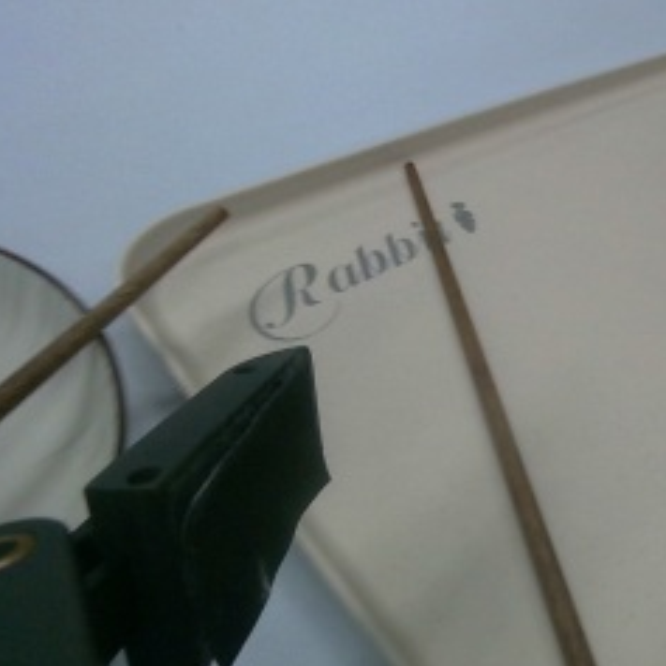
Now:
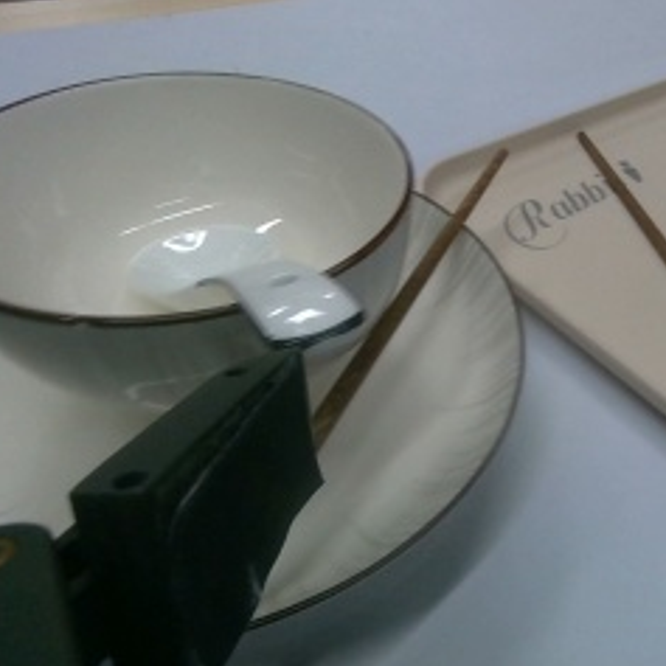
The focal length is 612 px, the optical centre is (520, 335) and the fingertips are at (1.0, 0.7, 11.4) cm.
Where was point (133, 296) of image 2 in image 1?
out of view
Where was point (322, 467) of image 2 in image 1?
out of view
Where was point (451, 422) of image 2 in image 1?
out of view
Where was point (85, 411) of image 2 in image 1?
out of view
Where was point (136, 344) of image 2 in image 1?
out of view
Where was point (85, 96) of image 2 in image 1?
out of view
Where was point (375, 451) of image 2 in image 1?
out of view
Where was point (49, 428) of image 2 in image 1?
out of view
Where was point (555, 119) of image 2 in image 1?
[369, 147]
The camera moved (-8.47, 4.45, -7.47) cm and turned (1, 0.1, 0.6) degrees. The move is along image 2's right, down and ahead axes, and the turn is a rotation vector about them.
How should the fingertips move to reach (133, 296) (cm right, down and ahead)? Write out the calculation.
Same point in image 1: out of view, so can't triangulate
Depth ~ 18.4 cm
Right of the camera = (x - centre x) * depth / focal length = (133 - 520) * 18.4 / 612 = -11.6 cm
Down from the camera = (y - centre y) * depth / focal length = (296 - 335) * 18.4 / 612 = -1.2 cm
Offset = (right, down, depth) - fingertips = (-11.6, -1.2, 18.4) - (1.0, 0.7, 11.4) = (-12.6, -1.9, 7.0) cm
Is that point where the fingertips would close? no
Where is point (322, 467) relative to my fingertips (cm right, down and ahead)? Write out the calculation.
Same point in image 1: out of view, so can't triangulate
Depth ~ 18.0 cm
Right of the camera = (x - centre x) * depth / focal length = (322 - 520) * 18.0 / 612 = -5.8 cm
Down from the camera = (y - centre y) * depth / focal length = (467 - 335) * 18.0 / 612 = 3.9 cm
Offset = (right, down, depth) - fingertips = (-5.8, 3.9, 18.0) - (1.0, 0.7, 11.4) = (-6.8, 3.2, 6.6) cm
Is that point where the fingertips would close? no
